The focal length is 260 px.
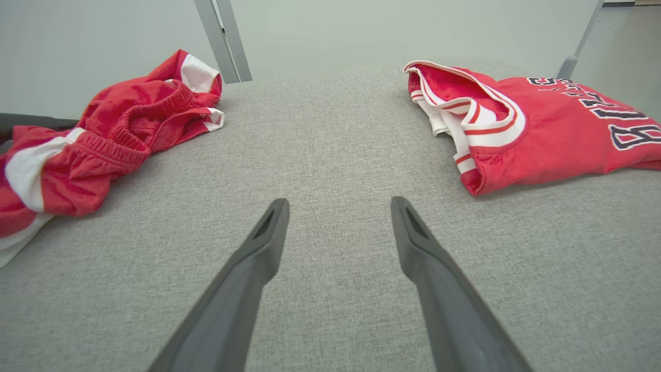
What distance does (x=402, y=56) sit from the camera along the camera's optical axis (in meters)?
0.708

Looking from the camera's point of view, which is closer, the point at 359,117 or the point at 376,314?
the point at 376,314

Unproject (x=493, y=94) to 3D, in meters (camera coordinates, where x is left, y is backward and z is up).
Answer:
(-0.153, -0.236, 0.086)

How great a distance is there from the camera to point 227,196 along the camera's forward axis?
20.6 centimetres

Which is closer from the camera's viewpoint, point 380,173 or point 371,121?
point 380,173

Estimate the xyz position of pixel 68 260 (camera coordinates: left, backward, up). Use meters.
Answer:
(0.190, -0.177, -0.054)

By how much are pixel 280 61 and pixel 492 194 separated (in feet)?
2.147

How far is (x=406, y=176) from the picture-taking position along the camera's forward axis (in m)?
0.210

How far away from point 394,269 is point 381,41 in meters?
0.689

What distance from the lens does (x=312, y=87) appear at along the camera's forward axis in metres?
0.347

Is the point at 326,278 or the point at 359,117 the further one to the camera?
the point at 359,117

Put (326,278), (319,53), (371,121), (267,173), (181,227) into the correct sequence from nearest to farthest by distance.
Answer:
(326,278) < (181,227) < (267,173) < (371,121) < (319,53)

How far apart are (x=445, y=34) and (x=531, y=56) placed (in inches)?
11.70

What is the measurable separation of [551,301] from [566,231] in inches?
2.20

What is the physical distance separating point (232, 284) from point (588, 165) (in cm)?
26.1

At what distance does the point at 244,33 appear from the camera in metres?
0.633

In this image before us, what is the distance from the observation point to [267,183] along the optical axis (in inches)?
8.38

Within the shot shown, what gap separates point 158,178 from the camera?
0.227 metres

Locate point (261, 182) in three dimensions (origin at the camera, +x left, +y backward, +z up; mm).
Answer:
(57, -214, 3)

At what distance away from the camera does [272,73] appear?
0.701 metres

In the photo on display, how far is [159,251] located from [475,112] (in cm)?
24.6

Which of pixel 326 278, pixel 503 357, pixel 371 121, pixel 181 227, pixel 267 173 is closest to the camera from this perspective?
pixel 503 357

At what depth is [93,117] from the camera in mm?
218
